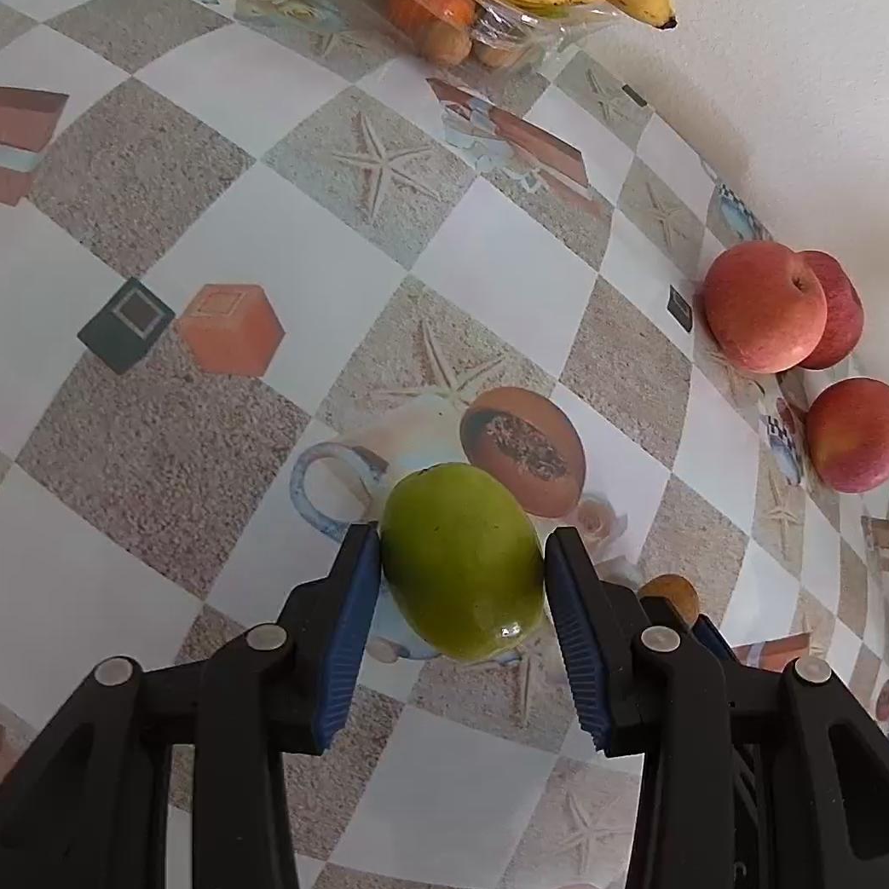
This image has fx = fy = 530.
How wide do my fingers need to spread to hold the green fruit at 458,545? Report lengths in centimetres. Round it. Say it as you would aloud. three centimetres
How much distance separates the camera from the green fruit at 458,545? Report lengths in centimetres. Round it. Say it as you would aloud. eleven centimetres
